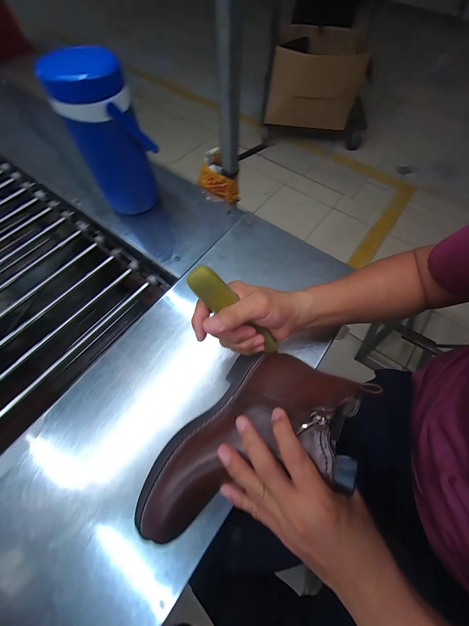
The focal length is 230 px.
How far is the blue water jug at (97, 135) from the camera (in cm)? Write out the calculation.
Opposite edges: (67, 47), (146, 212)
Physical size ≈ 35.3 cm
Apparent size = √((146 - 67)² + (212 - 47)²) = 183 px
Distance = focal length × physical size / apparent size = 230 × 35.3 / 183 = 44.4 cm
